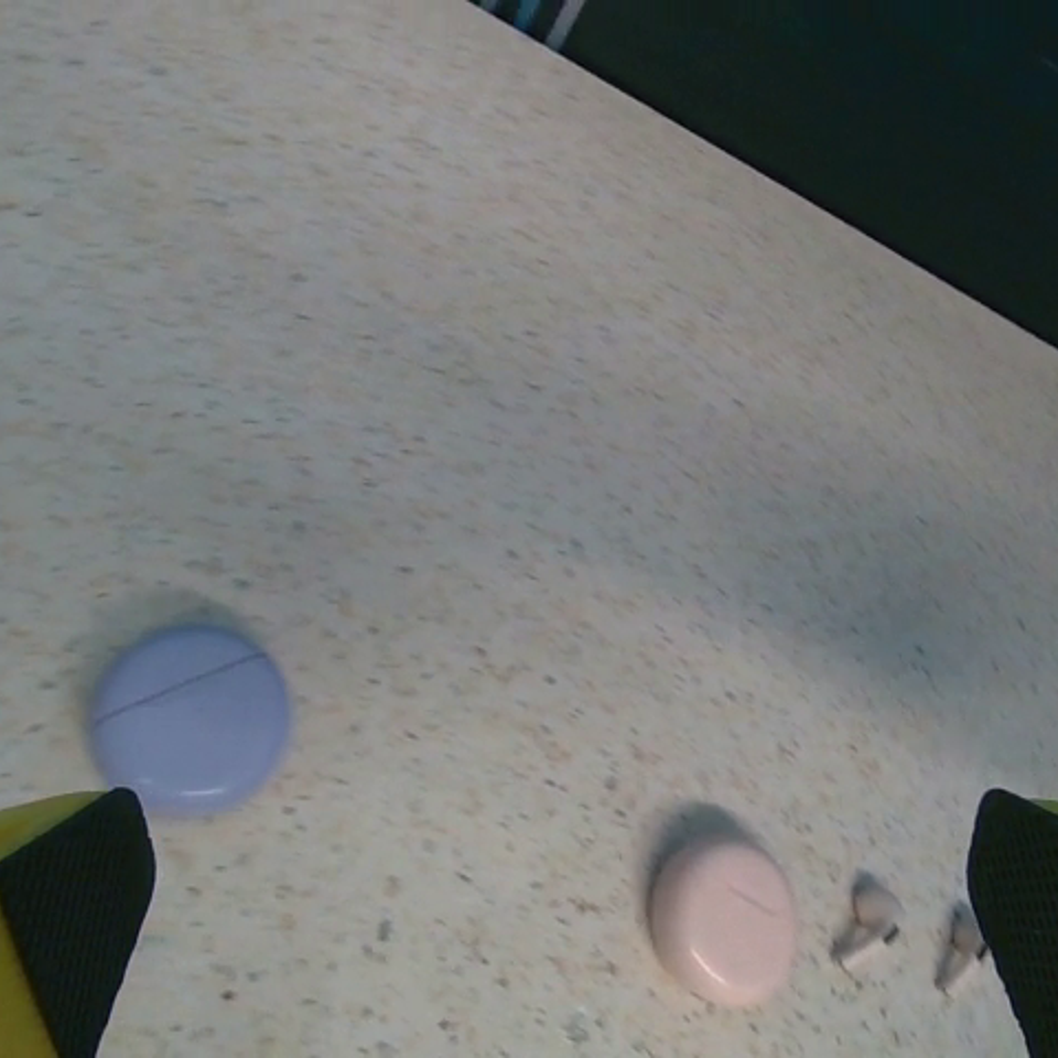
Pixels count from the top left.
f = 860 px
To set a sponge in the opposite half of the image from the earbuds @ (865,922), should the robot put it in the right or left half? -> left
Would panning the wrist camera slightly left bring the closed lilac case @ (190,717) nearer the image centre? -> yes
